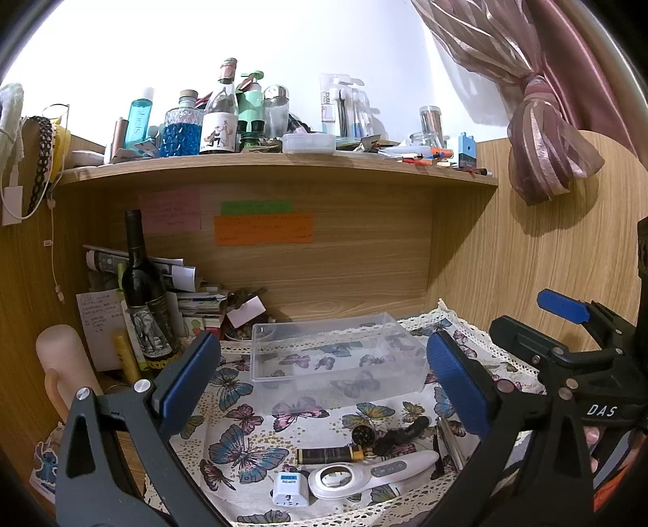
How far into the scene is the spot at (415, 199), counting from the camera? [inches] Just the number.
22.7
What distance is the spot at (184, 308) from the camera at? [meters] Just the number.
0.364
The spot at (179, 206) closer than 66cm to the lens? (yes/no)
yes
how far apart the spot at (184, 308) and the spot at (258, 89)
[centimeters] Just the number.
40.9
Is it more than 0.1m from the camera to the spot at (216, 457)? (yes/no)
yes
